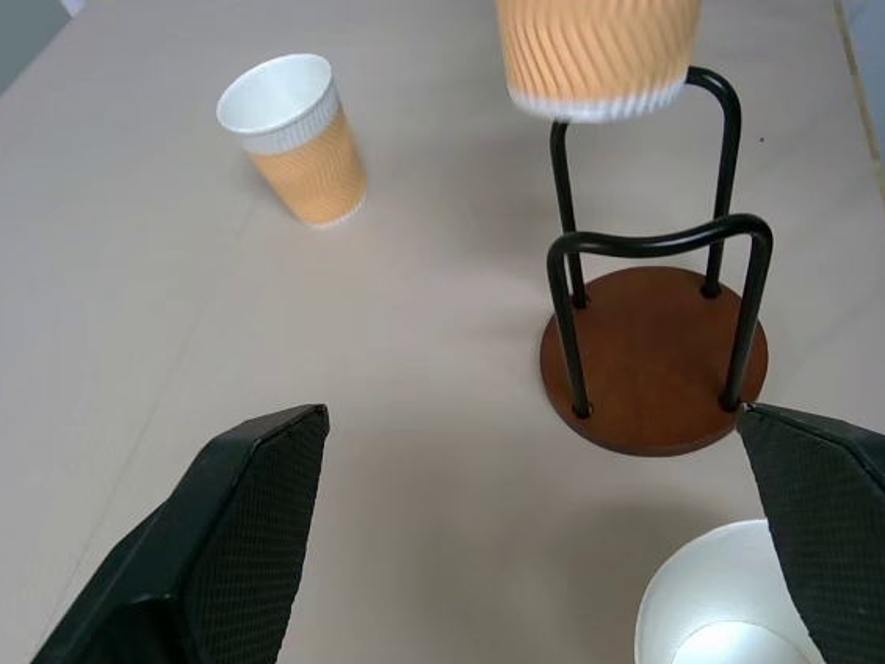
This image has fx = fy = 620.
What does the cup at <312, 152> measure across?
=> 6.1 cm
Quick one: depth of the cup at <312, 152>?
=> 35.9 cm
